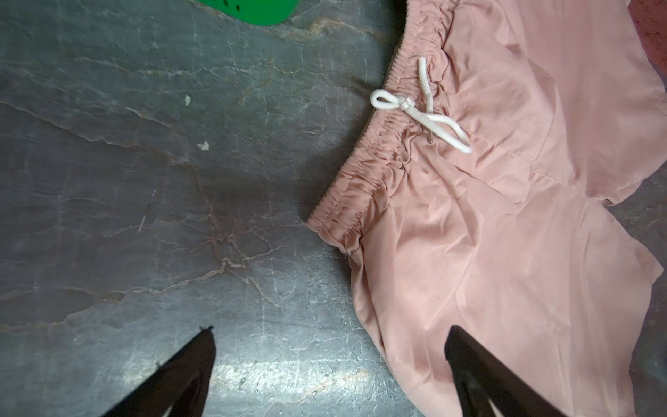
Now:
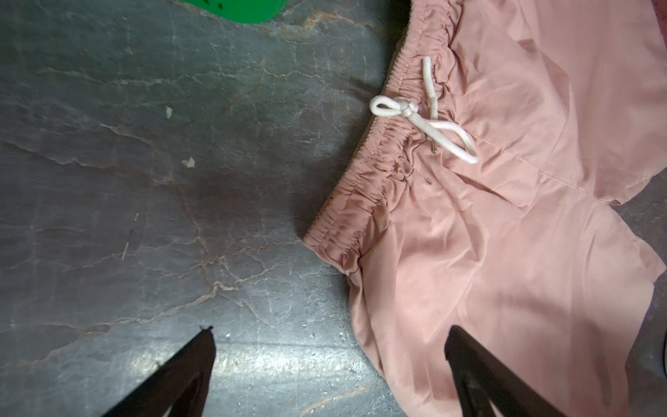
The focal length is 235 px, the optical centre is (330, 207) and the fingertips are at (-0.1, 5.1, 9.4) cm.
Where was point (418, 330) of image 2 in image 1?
[417, 315]
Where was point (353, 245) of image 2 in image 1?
[354, 225]
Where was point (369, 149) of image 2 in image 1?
[369, 139]
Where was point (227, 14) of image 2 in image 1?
[243, 16]
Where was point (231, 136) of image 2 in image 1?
[243, 123]
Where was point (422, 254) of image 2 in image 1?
[420, 239]
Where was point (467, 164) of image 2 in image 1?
[461, 154]
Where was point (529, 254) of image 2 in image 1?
[526, 250]
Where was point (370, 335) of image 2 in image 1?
[371, 311]
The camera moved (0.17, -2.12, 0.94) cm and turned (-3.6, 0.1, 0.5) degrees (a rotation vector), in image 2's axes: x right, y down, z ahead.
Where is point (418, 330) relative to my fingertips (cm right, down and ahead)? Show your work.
Match in image 1: (417, 315)
Lens distortion: small
Corrected for the turn = (417, 315) rotated by (3.6, -0.1, -0.5) degrees = (415, 297)
Disparity in y = 297 - 330 = -33 px
Pixels from centre = 297 - 207 = 90 px
Depth = (focal length · move down - pixels from centre · move ahead) / disparity = (235 · (-2.12) - 90 · 0.94) / (-33) = (-498.2 - 84.6) / (-33) = -582.8 / (-33) = 17.7 cm
Right of the camera ≈ 6.6 cm
Down from the camera ≈ 8.7 cm
Offset = (right, down, depth) - fingertips = (6.6, 8.7, 17.7) - (-0.1, 5.1, 9.4) = (6.7, 3.6, 8.3) cm
Between the fingers? no
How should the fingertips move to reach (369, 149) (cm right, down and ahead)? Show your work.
Match in image 1: (369, 139)
Lens distortion: small
Corrected for the turn = (369, 139) rotated by (3.6, -0.1, -0.5) degrees = (369, 122)
Disparity in y = 122 - 149 = -27 px
Pixels from centre = 122 - 207 = -85 px
Depth = (focal length · move down - pixels from centre · move ahead) / disparity = (235 · (-2.12) - (-85) · 0.94) / (-27) = (-498.2 - (-79.9)) / (-27) = -418.3 / (-27) = 15.5 cm
Right of the camera ≈ 2.5 cm
Down from the camera ≈ -3.6 cm
Offset = (right, down, depth) - fingertips = (2.5, -3.6, 15.5) - (-0.1, 5.1, 9.4) = (2.6, -8.7, 6.1) cm
Between the fingers? no
